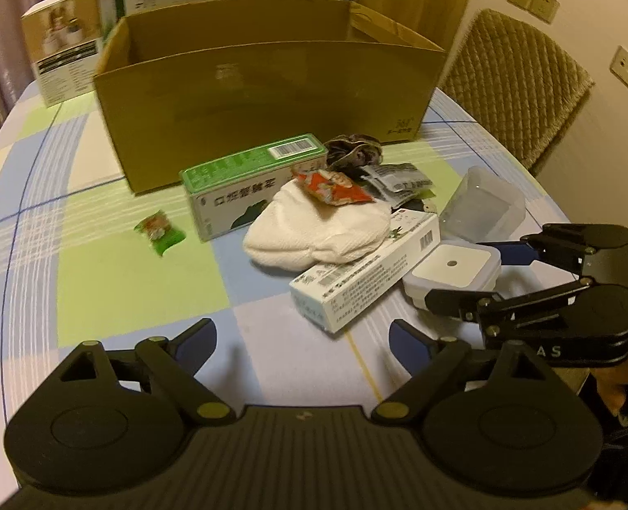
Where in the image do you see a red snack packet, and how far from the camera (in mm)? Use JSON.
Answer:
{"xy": [332, 187], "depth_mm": 201}

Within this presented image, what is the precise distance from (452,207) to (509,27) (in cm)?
83.1

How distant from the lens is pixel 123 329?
0.614 feet

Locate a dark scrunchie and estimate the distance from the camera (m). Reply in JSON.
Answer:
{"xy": [353, 150], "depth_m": 0.259}

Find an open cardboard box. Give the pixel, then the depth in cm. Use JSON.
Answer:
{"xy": [262, 90], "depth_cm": 22.2}

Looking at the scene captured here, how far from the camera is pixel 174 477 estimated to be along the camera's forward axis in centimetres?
3.9

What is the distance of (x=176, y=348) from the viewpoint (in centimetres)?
10.2

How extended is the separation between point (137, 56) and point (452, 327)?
474 mm

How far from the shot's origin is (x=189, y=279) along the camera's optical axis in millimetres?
220

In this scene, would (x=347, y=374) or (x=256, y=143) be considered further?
(x=256, y=143)

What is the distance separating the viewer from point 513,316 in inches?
5.28

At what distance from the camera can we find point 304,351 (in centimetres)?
20.2

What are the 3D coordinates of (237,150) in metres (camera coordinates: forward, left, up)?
(0.267, 0.071, 0.097)

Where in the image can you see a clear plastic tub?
(481, 209)

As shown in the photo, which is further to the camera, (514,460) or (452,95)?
(452,95)

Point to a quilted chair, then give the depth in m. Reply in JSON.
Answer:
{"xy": [517, 90], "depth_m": 0.635}

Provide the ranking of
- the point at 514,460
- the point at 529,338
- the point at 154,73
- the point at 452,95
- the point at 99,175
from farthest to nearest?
1. the point at 452,95
2. the point at 99,175
3. the point at 154,73
4. the point at 529,338
5. the point at 514,460

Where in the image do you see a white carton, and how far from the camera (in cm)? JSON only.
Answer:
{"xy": [364, 270], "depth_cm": 19.5}

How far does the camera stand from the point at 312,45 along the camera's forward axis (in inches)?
7.93

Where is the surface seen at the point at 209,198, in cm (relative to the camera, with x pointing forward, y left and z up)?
(20.7, 7.4, 4.0)

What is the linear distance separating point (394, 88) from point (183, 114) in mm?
206

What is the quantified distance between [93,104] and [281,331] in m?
0.433

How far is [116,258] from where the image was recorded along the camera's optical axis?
217 mm
